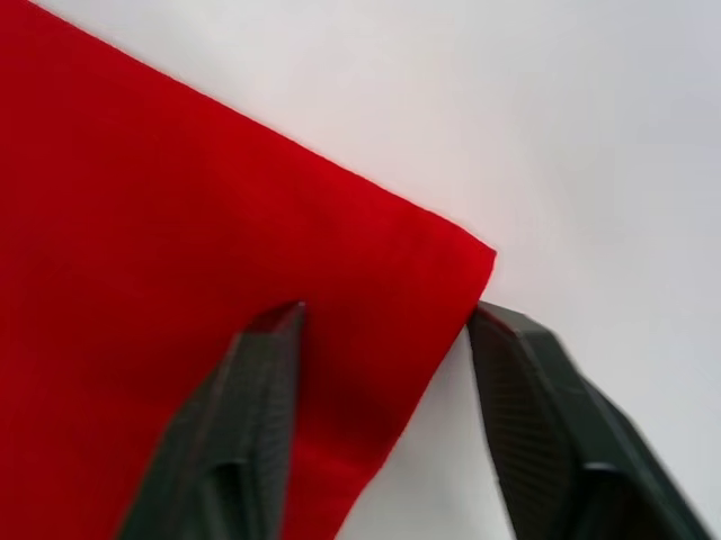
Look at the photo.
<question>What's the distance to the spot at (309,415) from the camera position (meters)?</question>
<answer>Its depth is about 0.091 m.</answer>
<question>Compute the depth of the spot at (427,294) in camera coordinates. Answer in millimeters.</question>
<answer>It's about 91 mm away.</answer>
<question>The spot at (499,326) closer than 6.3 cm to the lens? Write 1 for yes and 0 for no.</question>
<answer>0</answer>
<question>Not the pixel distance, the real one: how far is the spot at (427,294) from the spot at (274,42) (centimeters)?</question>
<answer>About 6.5 cm.</answer>
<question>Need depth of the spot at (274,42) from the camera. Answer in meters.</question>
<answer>0.098 m or so.</answer>
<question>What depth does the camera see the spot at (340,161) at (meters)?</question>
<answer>Maybe 0.099 m.</answer>
